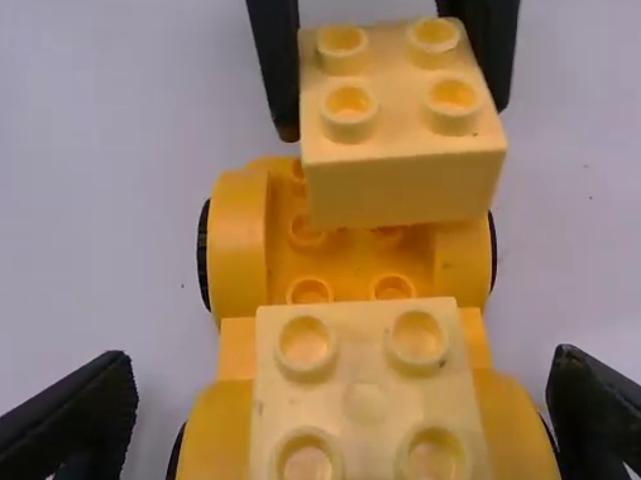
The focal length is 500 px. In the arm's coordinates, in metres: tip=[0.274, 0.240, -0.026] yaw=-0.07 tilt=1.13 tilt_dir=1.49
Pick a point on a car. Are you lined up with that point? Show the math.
Car: at (239, 253)
Spot straight below the gripper: (340, 376)
Offset right in the picture ≈ -0.019 m
Offset up in the picture ≈ 0.019 m
Picture right, in the arm's axes = (cos(yaw), sin(yaw)) = (cos(-0.07), sin(-0.07)) = (0.998, -0.070)
Picture up, in the arm's axes = (-sin(yaw), cos(yaw)) = (0.070, 0.998)
Move = offset right × picture right + offset up × picture up = -0.019 × (0.998, -0.070) + 0.019 × (0.070, 0.998) = (-0.018, 0.020) m
New position = tip + move = (0.274, 0.240) + (-0.018, 0.020) = (0.256, 0.260) m
Length of the move = √((-0.018)² + 0.020²) = 0.027 m
Lined up (within 0.02 m)? 0.027 ≥ 0.02, so no
